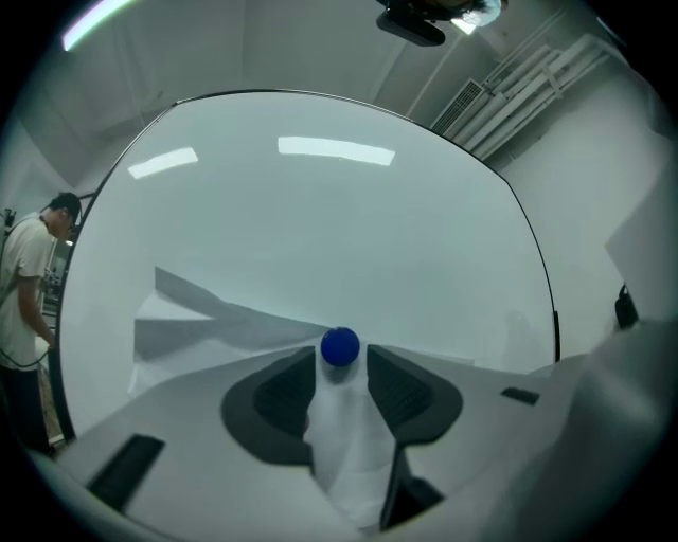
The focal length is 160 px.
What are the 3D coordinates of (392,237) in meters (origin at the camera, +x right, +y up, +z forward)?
(0.052, 0.033, 0.155)

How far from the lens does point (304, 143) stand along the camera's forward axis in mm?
174

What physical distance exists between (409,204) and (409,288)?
0.107 m

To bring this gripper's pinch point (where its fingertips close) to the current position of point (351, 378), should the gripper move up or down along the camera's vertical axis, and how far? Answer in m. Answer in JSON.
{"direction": "down", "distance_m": 0.027}

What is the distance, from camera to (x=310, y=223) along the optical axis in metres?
0.137

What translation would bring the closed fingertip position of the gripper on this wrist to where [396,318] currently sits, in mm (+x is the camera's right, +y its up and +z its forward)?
(39, 13, 19)

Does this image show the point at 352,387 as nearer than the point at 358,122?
Yes

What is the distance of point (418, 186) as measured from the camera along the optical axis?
0.655ft

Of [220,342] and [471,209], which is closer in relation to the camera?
[220,342]

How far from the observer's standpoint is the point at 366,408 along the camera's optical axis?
0.099 metres

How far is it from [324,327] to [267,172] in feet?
0.538

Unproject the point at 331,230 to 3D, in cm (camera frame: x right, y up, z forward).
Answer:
(-0.9, 3.6, 14.0)

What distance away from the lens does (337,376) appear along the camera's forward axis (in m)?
0.104

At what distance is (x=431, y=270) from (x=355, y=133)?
0.239m

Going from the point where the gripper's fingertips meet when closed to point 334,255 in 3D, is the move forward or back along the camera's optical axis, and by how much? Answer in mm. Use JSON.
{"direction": "forward", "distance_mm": 23}

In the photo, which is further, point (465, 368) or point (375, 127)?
point (375, 127)

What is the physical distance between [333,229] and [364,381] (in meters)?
0.129

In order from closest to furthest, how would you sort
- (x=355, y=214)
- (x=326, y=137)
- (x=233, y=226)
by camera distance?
(x=233, y=226), (x=355, y=214), (x=326, y=137)

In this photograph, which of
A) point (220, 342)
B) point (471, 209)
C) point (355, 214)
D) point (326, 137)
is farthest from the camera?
point (471, 209)

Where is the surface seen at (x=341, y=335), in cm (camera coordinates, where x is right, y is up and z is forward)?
(0.1, -4.4, 10.3)

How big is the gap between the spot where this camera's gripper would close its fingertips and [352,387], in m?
0.035

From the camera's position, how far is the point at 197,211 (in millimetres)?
114

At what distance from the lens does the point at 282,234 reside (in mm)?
127

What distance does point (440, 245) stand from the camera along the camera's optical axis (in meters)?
0.171

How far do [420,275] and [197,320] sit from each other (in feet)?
0.641

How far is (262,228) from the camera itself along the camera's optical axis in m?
0.125

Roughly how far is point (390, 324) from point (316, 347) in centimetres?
6.2
